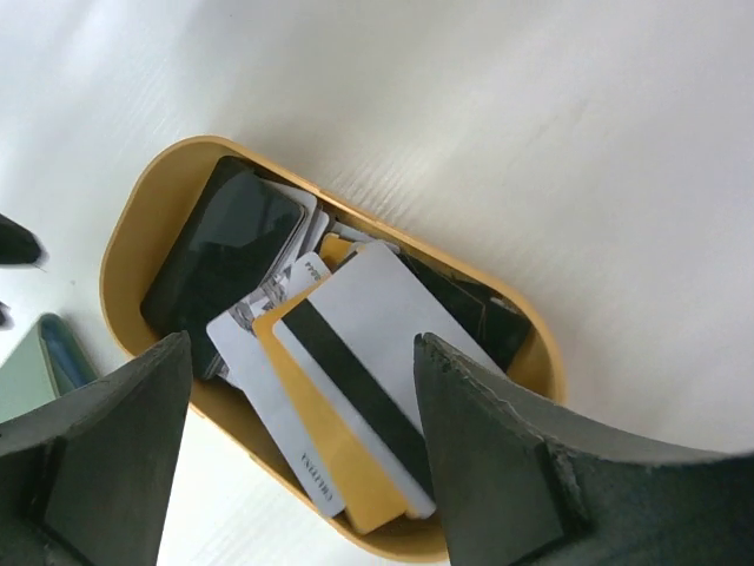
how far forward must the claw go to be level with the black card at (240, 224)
Approx. 7 centimetres.
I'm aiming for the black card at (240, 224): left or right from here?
That's left.
